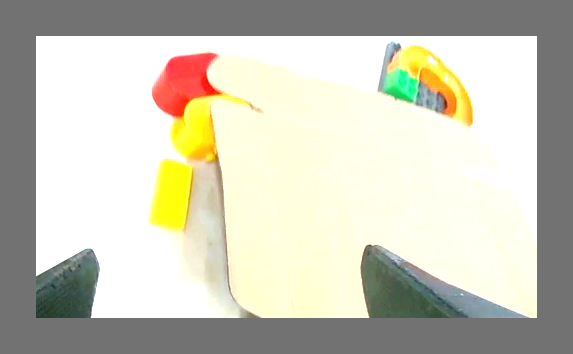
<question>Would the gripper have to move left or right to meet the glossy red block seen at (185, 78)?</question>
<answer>Left.</answer>
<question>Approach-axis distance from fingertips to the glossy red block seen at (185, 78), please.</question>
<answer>Around 20.6 centimeters.</answer>
